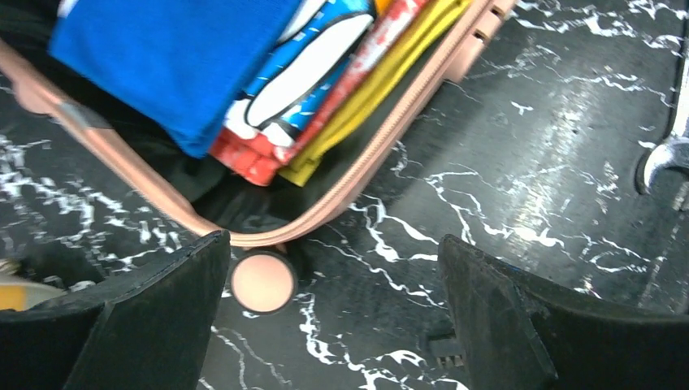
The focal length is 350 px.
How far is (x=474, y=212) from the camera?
285mm

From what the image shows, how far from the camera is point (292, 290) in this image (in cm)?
26.4

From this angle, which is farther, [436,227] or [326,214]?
[436,227]

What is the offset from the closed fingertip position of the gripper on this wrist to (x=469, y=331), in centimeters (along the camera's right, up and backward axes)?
(4.6, -2.6, 3.4)

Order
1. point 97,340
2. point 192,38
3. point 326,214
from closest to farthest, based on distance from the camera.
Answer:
point 97,340 → point 326,214 → point 192,38

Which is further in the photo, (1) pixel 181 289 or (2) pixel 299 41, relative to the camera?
(2) pixel 299 41

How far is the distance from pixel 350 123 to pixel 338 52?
79mm

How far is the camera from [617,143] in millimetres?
263

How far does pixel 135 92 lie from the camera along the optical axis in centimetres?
23.3

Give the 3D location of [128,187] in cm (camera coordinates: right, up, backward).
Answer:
(-21.9, 1.2, -36.5)

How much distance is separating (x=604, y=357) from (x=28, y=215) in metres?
0.522

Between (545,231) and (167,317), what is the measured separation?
0.273m

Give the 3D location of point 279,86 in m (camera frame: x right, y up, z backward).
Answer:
(-0.035, 0.066, -0.207)

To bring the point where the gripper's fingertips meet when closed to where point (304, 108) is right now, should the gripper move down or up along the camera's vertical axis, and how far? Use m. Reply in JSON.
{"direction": "up", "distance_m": 0.070}

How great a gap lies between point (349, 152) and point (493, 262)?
7.58 inches

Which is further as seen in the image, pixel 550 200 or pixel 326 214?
pixel 550 200

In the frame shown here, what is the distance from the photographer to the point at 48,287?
293 mm

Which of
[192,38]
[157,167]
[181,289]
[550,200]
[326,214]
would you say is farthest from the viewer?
[550,200]

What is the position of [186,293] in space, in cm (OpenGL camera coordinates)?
(-4.7, -3.0, -10.8)

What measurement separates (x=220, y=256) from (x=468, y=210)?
8.33 inches

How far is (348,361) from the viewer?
30.4 centimetres

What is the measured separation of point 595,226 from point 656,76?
0.392ft

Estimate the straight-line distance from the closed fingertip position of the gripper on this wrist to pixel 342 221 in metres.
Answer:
0.161

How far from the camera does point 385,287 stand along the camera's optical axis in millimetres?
299

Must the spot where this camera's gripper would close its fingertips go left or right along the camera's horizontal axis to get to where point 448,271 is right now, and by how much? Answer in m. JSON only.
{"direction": "right", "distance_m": 0.045}

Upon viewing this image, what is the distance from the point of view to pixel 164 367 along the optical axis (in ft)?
0.313

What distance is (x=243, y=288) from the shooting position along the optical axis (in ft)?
0.882
